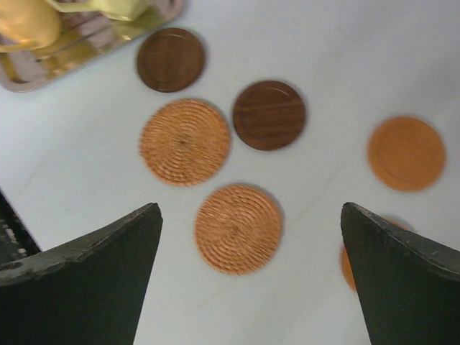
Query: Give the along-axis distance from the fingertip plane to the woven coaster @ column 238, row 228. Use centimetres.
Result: 9.3
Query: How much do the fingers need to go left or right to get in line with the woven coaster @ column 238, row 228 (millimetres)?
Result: left: 13
